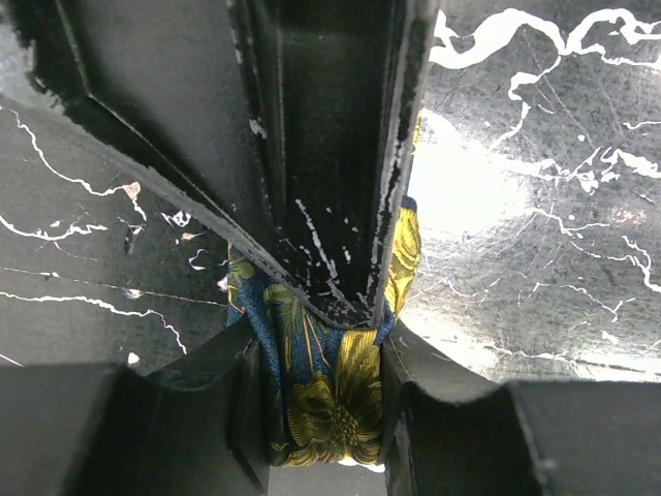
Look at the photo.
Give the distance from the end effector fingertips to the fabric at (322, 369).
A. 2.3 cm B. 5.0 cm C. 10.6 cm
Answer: B. 5.0 cm
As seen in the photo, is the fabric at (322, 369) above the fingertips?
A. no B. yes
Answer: A. no
